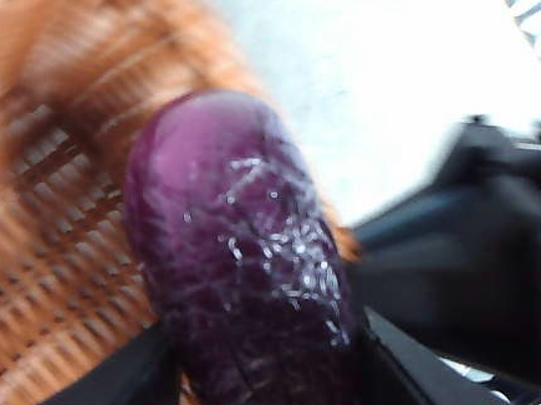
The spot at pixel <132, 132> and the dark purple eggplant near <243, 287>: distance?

137 millimetres

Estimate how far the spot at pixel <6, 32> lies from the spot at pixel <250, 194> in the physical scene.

142 millimetres

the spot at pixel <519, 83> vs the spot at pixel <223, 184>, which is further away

the spot at pixel <519, 83>

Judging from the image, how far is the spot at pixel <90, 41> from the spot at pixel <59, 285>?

91 millimetres

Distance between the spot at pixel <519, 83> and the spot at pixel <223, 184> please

746 millimetres

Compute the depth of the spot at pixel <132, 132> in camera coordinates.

222 millimetres

